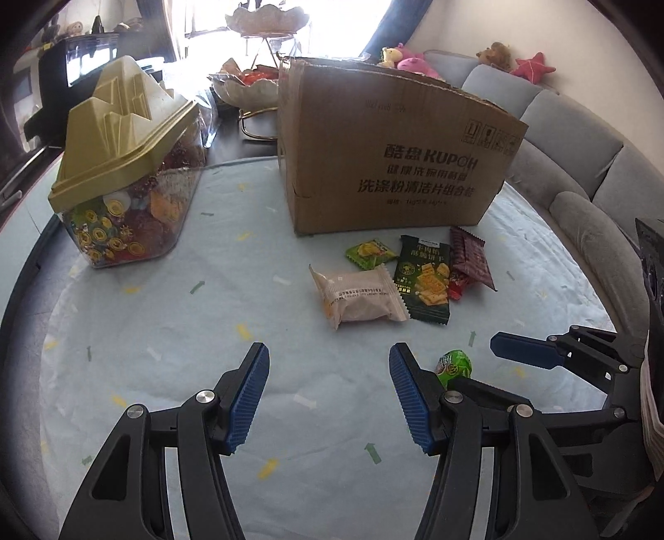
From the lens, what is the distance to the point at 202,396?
0.240 ft

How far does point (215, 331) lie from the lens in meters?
0.17

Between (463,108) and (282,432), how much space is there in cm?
26.6

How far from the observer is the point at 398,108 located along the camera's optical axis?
0.482 feet

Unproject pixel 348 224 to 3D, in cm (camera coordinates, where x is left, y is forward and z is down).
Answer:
(-1.9, 23.4, -5.4)

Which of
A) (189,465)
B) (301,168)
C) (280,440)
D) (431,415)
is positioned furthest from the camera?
(301,168)

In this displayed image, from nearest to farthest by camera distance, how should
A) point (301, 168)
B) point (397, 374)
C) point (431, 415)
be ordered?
point (431, 415)
point (397, 374)
point (301, 168)

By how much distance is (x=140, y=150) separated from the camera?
0.13 meters

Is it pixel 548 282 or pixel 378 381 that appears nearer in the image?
pixel 378 381

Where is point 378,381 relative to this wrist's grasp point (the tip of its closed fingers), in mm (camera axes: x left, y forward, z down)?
(-33, 26, 30)

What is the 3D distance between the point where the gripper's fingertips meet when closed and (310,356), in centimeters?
3.8

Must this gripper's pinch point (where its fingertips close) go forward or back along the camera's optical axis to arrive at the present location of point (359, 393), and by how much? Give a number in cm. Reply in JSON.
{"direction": "forward", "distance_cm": 2.0}

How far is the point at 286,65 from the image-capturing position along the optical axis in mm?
163

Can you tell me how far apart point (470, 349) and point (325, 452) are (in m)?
0.13

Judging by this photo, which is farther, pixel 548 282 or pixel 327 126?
pixel 548 282

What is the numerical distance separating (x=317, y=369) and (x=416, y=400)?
90mm

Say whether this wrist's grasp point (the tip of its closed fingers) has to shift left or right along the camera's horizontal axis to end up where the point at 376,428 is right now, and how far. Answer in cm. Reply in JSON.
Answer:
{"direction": "right", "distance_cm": 2.9}

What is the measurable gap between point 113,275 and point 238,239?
13.5cm

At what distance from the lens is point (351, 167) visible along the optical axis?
18.4 cm

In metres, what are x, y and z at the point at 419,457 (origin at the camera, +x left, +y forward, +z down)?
(-0.057, 0.125, 0.109)

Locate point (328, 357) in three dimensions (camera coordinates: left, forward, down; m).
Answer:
(0.000, 0.164, 0.050)

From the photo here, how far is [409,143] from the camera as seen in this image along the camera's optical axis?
17.3cm

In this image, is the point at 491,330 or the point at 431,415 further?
the point at 491,330

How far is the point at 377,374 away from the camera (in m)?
0.16

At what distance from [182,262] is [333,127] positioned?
168mm

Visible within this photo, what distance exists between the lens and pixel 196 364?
0.489ft

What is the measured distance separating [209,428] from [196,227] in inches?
8.54
